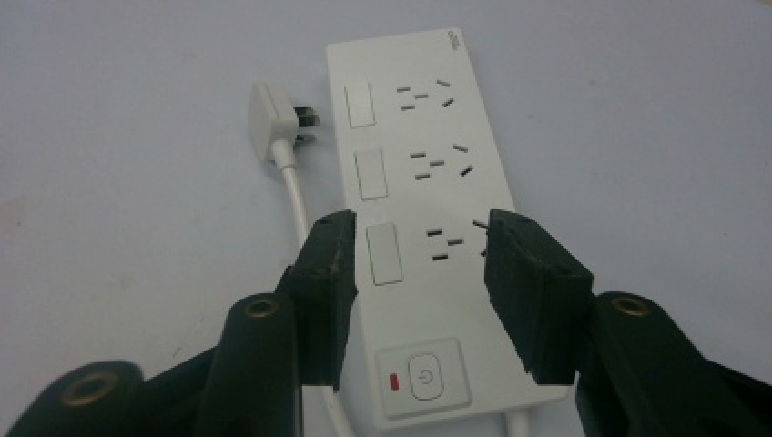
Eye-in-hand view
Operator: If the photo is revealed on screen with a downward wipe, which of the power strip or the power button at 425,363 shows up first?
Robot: the power strip
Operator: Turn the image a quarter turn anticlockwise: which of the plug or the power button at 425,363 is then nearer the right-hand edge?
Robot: the power button
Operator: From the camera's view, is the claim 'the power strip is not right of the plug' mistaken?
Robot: yes
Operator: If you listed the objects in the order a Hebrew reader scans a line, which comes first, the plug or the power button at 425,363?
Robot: the power button
